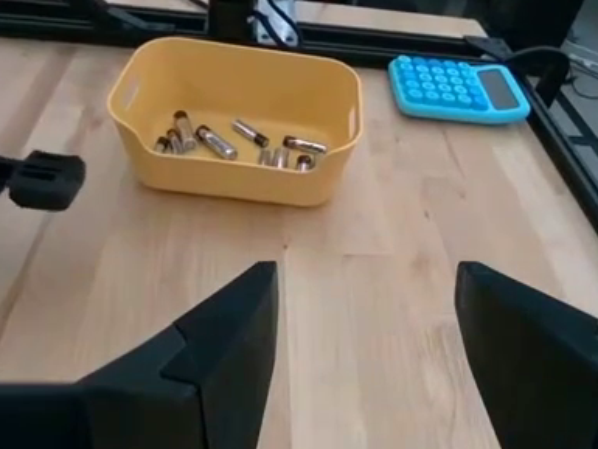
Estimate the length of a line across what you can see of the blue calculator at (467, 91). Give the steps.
Actual size ≈ 16.3 cm
Edges: (392, 85), (525, 97)
Size in pixels = √((525 − 392)² + (97 − 85)²) = 134 px
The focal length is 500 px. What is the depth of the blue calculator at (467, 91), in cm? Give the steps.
Depth = focal length × actual size ÷ size in pixels = 500 × 16.3 ÷ 134 = 60.8 cm
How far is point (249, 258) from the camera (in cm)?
40.5
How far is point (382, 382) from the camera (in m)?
0.345
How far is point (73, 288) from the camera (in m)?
0.364
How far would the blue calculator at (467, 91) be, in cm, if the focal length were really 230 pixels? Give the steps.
Depth = focal length × actual size ÷ size in pixels = 230 × 16.3 ÷ 134 = 28.0 cm
